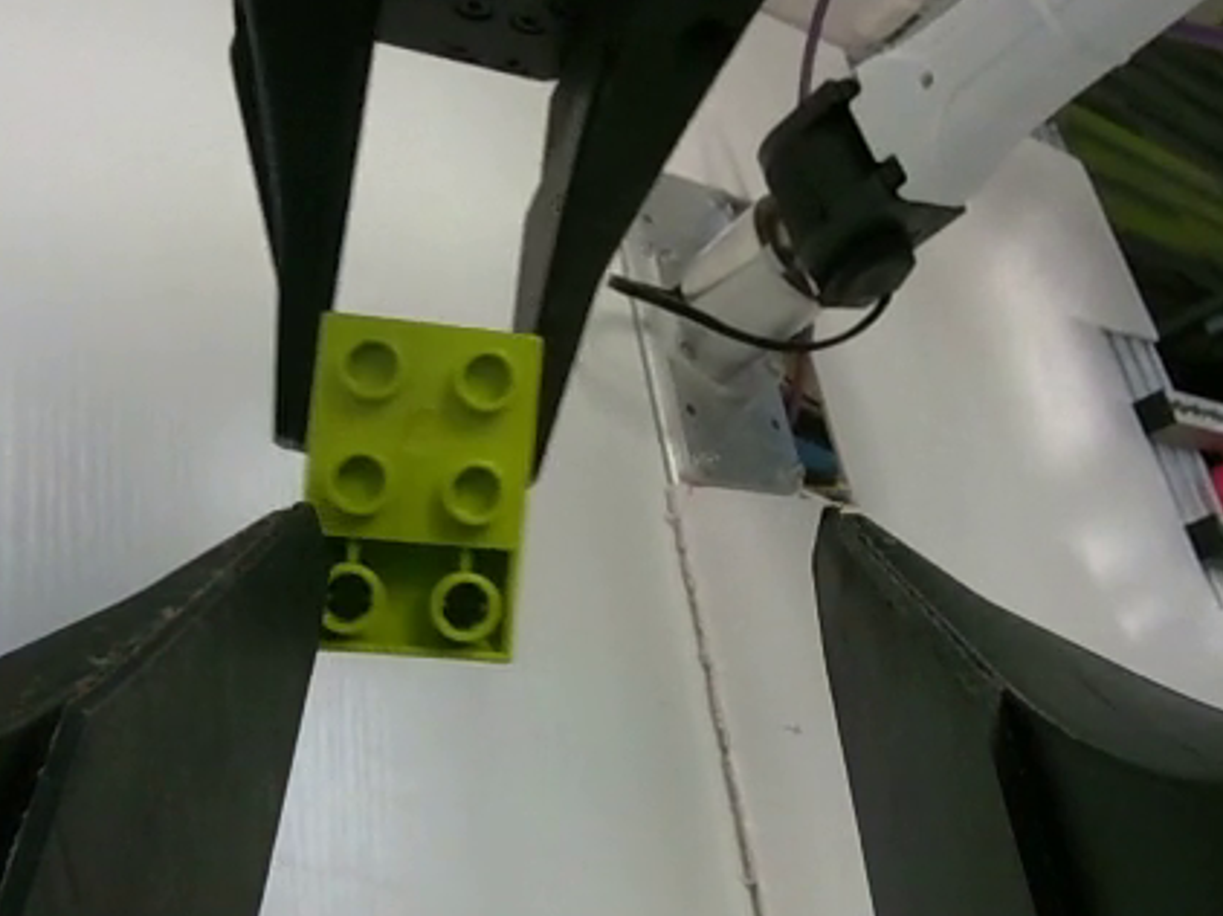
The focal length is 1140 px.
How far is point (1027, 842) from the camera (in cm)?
7.6
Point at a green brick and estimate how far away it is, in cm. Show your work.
Location: (421, 410)
Endpoints: (400, 652), (432, 326)
Apparent size = √((432 − 400)² + (652 − 326)²) = 328 px
Actual size ≈ 4.7 cm
Depth = focal length × actual size ÷ apparent size = 1140 × 4.7 ÷ 328 = 16.3 cm
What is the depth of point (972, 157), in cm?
48.3
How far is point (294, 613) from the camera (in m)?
0.14
